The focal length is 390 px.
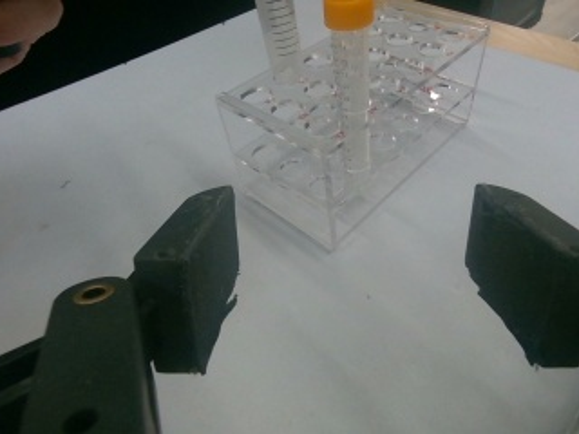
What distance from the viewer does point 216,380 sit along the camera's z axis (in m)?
0.184

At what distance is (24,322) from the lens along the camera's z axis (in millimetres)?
221

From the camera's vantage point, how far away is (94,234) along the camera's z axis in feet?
0.853

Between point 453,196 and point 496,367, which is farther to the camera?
point 453,196

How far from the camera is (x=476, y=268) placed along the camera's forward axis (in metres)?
0.094

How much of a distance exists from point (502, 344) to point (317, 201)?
0.365ft

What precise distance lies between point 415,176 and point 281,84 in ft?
0.346

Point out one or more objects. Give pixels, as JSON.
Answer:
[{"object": "clear rack", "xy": [304, 190]}]

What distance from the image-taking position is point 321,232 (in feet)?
0.718

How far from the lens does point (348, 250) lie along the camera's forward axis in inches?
8.77

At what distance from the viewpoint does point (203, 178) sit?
28.4cm

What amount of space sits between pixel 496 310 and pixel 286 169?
0.141m

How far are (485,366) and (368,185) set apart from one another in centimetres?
12.5

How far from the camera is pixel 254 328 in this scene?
0.653 feet

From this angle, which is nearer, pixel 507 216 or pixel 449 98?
pixel 507 216

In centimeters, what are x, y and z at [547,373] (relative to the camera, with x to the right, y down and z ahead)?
(11.3, 6.9, 16.2)

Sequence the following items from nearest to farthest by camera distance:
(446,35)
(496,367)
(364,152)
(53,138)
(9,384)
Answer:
(9,384) → (496,367) → (364,152) → (446,35) → (53,138)

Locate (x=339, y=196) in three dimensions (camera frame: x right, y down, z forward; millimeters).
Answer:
(26, -11, 203)
